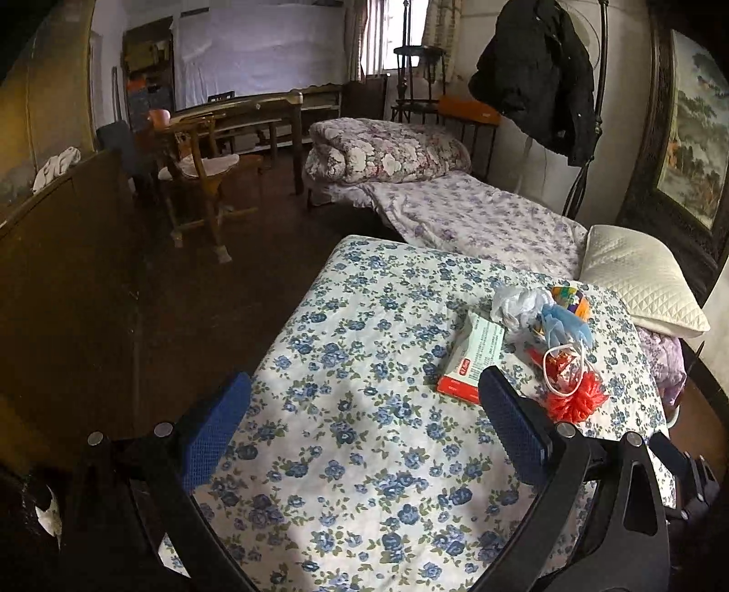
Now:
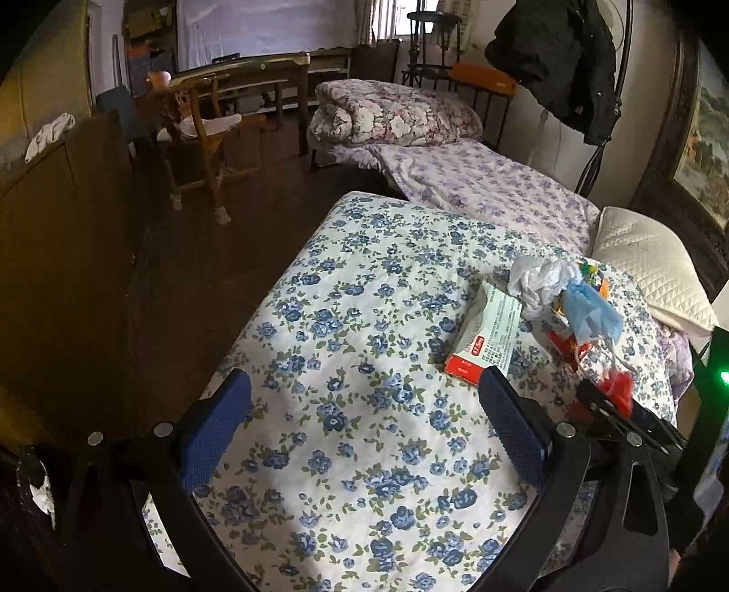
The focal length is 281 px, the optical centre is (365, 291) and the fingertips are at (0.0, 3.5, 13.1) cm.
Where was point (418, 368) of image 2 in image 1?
[415, 389]
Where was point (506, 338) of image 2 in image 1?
[490, 359]
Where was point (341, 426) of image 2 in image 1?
[351, 439]
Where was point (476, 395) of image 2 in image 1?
[467, 408]
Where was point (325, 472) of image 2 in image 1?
[340, 478]
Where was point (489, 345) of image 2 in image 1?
[474, 365]
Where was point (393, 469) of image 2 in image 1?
[397, 473]
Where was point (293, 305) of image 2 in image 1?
[304, 340]
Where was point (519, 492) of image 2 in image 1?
[510, 489]
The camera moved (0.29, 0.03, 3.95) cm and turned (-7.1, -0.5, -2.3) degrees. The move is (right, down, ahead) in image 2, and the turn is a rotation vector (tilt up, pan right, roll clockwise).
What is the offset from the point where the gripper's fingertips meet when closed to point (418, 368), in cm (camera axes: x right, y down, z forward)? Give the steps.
Same point in image 1: (415, 389)
Lens distortion: too large to triangulate
Depth by eye ~ 20.4 cm
Right of the camera ~ 4.0 cm
Down from the camera ~ 5.8 cm
Offset = (right, down, depth) - fingertips = (4.0, 5.8, 20.4) - (0.0, 3.5, 13.1) = (4.0, 2.3, 7.3) cm
If I closed now, would that point be between the fingertips? no
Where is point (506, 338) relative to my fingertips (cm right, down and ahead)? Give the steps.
Same point in image 1: (490, 359)
Lens distortion: too large to triangulate
Depth by eye ~ 19.9 cm
Right of the camera ~ 11.1 cm
Down from the camera ~ 3.7 cm
Offset = (right, down, depth) - fingertips = (11.1, 3.7, 19.9) - (0.0, 3.5, 13.1) = (11.1, 0.2, 6.8) cm
If I closed now, would that point be between the fingertips? no
